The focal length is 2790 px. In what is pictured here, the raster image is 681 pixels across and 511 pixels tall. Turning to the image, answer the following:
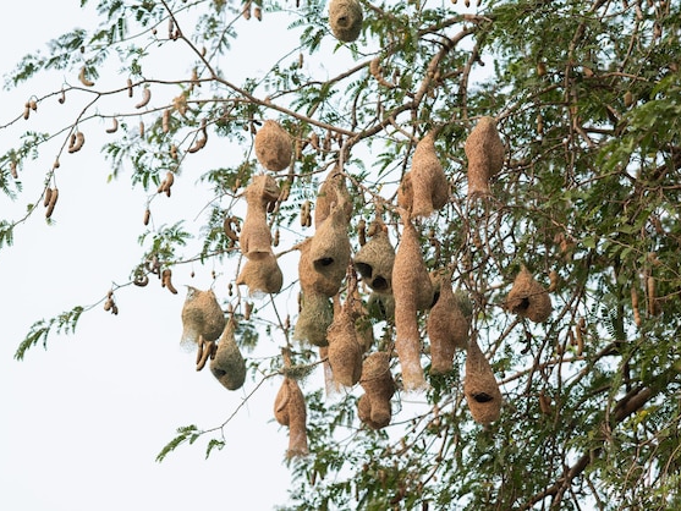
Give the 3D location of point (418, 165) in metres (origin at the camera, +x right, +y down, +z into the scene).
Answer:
(0.21, -0.24, 7.39)

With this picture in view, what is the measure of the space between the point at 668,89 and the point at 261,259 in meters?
1.35

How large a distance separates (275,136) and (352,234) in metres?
2.61

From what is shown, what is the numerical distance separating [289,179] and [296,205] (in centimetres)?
241

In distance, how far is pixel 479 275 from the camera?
345 inches

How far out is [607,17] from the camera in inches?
386

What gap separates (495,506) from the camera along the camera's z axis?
32.8ft

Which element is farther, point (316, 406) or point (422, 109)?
point (316, 406)

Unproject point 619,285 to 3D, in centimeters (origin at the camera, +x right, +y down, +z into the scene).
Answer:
(92, 10, 920)

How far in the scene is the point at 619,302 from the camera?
9.33 metres

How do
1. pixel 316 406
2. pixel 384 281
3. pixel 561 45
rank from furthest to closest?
pixel 316 406 → pixel 561 45 → pixel 384 281

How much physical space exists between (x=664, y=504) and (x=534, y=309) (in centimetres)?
111

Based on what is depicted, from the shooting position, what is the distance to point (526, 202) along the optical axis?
9948 millimetres

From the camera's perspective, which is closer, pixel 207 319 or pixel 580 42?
pixel 207 319

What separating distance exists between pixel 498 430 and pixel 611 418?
529 millimetres

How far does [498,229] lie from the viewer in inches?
370

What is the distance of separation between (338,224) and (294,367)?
33.7 inches

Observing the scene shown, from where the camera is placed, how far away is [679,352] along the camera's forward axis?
8.62m

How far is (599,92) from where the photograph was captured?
9.63 meters

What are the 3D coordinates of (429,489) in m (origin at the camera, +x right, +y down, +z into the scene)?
(0.33, 0.88, 10.43)

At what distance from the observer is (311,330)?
7.93 m

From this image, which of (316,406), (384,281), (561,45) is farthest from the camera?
(316,406)

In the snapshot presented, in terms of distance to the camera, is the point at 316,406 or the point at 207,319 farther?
the point at 316,406
